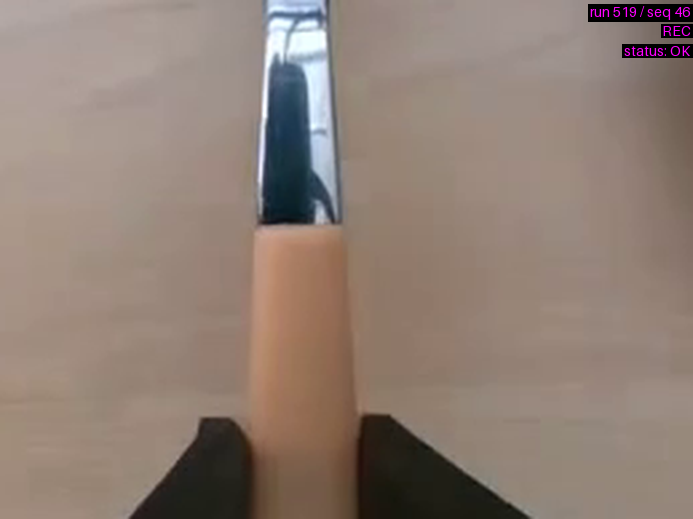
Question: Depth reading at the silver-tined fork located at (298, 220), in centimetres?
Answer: About 9.4 cm.

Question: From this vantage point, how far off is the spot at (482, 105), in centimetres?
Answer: It's roughly 12.0 cm from the lens.

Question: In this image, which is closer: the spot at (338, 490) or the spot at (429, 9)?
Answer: It's the spot at (338, 490).

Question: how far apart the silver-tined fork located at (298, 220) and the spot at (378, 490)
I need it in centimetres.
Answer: About 2.9 cm, straight-line.

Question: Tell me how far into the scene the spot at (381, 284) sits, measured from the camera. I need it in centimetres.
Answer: It's roughly 12.5 cm from the lens.

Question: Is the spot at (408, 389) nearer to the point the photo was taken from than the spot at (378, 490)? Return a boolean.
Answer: False

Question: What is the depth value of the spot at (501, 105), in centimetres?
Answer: 12.0 cm or so.

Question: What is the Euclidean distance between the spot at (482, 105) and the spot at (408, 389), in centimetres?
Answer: About 4.1 cm apart.

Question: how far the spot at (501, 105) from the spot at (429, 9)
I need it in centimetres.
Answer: That's roughly 1.6 cm.

